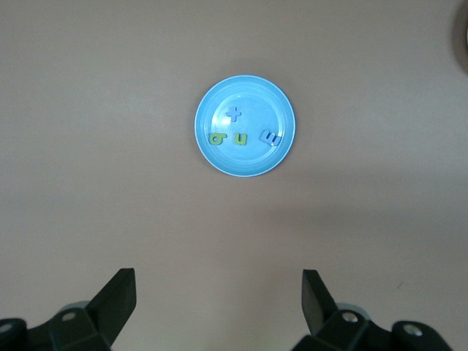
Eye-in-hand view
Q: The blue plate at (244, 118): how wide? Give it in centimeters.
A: Around 20.0 centimeters, I'd say.
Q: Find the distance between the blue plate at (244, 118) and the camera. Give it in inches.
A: Close to 22.8 inches.
